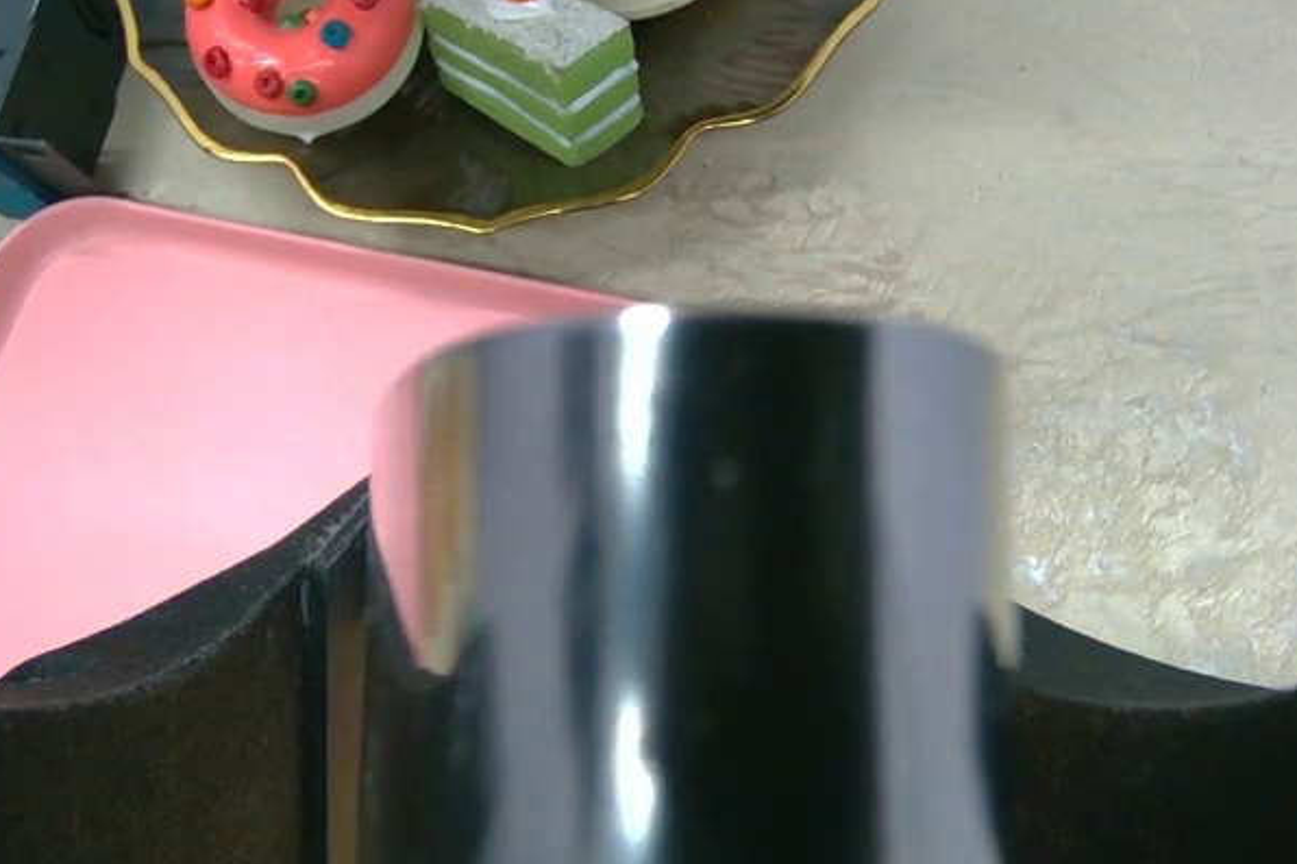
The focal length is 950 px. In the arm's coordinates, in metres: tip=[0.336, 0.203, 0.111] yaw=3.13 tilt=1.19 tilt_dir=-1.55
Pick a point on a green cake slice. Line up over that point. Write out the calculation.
Green cake slice: pixel (538, 70)
Where the gripper would land: (634, 565)
Error right in the picture ≈ -0.020 m
Error up in the picture ≈ 0.123 m
Picture right, in the arm's axes = (cos(yaw), sin(yaw)) = (cos(3.13), sin(3.13)) = (-1.000, 0.012)
Picture up, in the arm's axes = (-sin(yaw), cos(yaw)) = (-0.012, -1.000)
Move = error right × picture right + error up × picture up = -0.020 × (-1.000, 0.012) + 0.123 × (-0.012, -1.000) = (0.019, -0.123) m
Goal = tip + move = (0.336, 0.203) + (0.019, -0.123) = (0.355, 0.080) m
Distance to move = √(0.019² + (-0.123)²) = 0.124 m
Lined up already (within 0.02 m)? 0.124 ≥ 0.02, so no
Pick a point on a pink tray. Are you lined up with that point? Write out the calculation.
Pink tray: pixel (179, 349)
Where the gripper would land: (634, 565)
Error right in the picture ≈ -0.139 m
Error up in the picture ≈ 0.067 m
Picture right, in the arm's axes = (cos(yaw), sin(yaw)) = (cos(3.13), sin(3.13)) = (-1.000, 0.012)
Picture up, in the arm's axes = (-sin(yaw), cos(yaw)) = (-0.012, -1.000)
Move = error right × picture right + error up × picture up = -0.139 × (-1.000, 0.012) + 0.067 × (-0.012, -1.000) = (0.138, -0.069) m
Goal = tip + move = (0.336, 0.203) + (0.138, -0.069) = (0.474, 0.134) m
Distance to move = √(0.138² + (-0.069)²) = 0.154 m
Lined up (within 0.02 m)? 0.154 ≥ 0.02, so no
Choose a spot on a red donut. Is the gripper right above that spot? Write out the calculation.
Red donut: pixel (301, 22)
Where the gripper would land: (634, 565)
Error right in the picture ≈ -0.089 m
Error up in the picture ≈ 0.146 m
Picture right, in the arm's axes = (cos(yaw), sin(yaw)) = (cos(3.13), sin(3.13)) = (-1.000, 0.012)
Picture up, in the arm's axes = (-sin(yaw), cos(yaw)) = (-0.012, -1.000)
Move = error right × picture right + error up × picture up = -0.089 × (-1.000, 0.012) + 0.146 × (-0.012, -1.000) = (0.087, -0.147) m
Goal = tip + move = (0.336, 0.203) + (0.087, -0.147) = (0.423, 0.056) m
Distance to move = √(0.087² + (-0.147)²) = 0.171 m
Lined up (within 0.02 m)? 0.171 ≥ 0.02, so no
